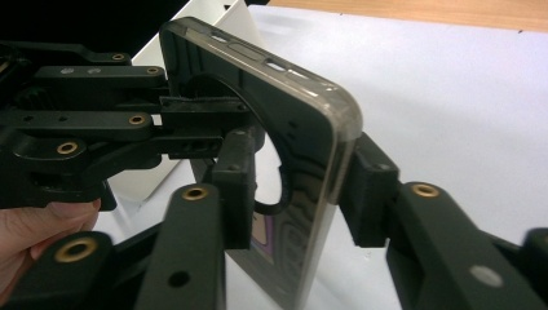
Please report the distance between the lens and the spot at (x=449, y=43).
11.2 in
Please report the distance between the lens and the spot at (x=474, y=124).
9.0 in
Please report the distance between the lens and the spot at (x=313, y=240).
3.9 in
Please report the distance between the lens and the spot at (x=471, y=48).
10.6 in
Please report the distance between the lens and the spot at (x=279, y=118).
3.3 in
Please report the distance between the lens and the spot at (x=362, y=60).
12.7 in
